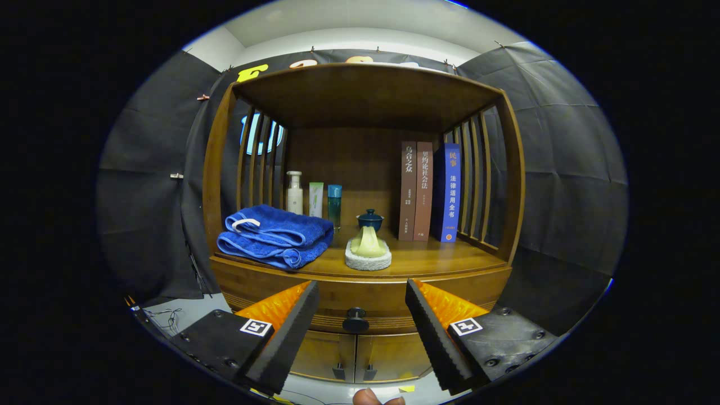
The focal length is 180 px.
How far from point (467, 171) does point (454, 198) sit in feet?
0.34

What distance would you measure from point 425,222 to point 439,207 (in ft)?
0.18

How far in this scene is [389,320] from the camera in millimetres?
234

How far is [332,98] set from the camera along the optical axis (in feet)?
1.09

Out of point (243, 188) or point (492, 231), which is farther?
point (492, 231)

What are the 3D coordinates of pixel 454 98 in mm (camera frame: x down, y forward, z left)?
(-271, 286, -189)

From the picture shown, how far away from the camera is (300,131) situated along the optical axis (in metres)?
0.54

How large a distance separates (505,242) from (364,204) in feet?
1.38

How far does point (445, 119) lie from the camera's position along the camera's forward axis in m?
0.41

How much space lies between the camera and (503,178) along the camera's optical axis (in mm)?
685

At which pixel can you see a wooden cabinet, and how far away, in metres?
[225,169], 0.830 metres

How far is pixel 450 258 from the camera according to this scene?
29.9 cm

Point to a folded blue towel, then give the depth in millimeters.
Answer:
(275, 235), 267 millimeters

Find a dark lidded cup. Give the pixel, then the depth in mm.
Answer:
(370, 220), 460 mm

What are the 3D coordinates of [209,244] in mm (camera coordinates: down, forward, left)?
(70, 230, 271)

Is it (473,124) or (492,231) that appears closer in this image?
(473,124)

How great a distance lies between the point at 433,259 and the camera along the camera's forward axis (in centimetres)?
30.1

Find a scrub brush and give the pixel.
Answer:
(368, 260)

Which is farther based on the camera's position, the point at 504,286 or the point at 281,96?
the point at 281,96

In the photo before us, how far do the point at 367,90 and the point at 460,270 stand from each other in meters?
0.41

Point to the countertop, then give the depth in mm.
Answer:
(439, 256), 313 mm

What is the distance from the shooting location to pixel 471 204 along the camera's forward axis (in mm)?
388
